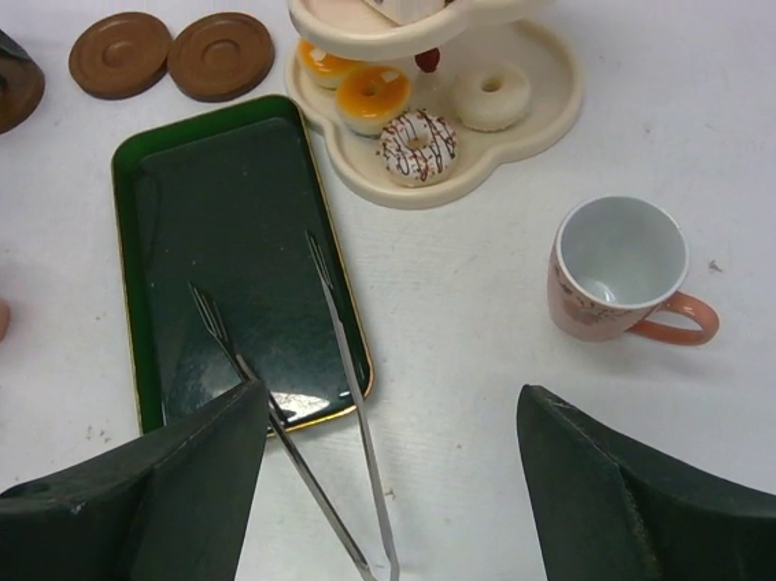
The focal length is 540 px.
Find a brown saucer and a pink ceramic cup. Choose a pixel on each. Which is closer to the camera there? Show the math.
Brown saucer: pixel (220, 60), depth ≈ 54.2 cm
Pink ceramic cup: pixel (619, 256), depth ≈ 39.2 cm
Compare the depths: 39.2 < 54.2
Closer to the camera: pink ceramic cup
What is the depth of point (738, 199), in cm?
45.0
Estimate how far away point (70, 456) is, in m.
0.424
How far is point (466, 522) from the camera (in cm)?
38.3
